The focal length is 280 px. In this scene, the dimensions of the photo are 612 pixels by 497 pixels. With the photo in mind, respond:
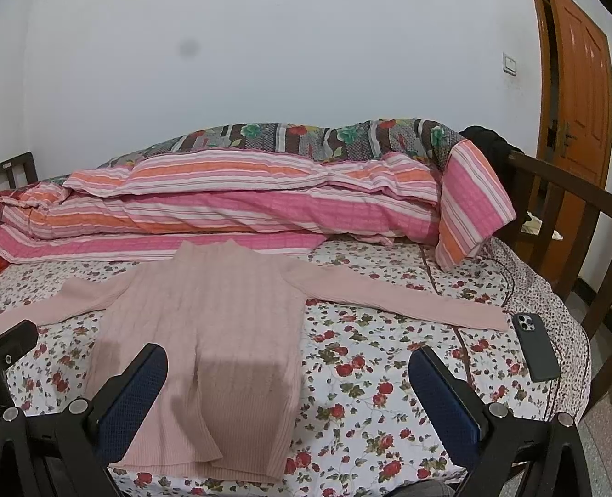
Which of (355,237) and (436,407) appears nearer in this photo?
(436,407)

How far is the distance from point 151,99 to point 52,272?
0.666m

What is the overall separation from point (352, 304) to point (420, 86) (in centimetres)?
81.1

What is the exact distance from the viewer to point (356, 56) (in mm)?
759

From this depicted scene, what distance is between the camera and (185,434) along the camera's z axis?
0.264m

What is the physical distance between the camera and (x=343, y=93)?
2.635 feet

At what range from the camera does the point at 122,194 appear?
0.636m

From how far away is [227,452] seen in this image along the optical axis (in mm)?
256

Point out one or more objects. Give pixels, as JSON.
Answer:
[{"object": "phone", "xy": [535, 350]}]

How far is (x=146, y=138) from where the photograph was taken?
856 mm

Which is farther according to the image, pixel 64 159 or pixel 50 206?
pixel 64 159

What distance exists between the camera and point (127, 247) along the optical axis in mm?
653

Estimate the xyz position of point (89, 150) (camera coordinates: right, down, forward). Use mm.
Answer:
(-873, -424, 863)

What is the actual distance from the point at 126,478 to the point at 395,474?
0.333m

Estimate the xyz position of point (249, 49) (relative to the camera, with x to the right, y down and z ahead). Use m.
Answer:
(-0.169, -0.650, 0.742)

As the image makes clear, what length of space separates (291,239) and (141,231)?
414mm

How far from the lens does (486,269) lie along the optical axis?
0.594 m

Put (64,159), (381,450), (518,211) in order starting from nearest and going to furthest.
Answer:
(381,450), (518,211), (64,159)
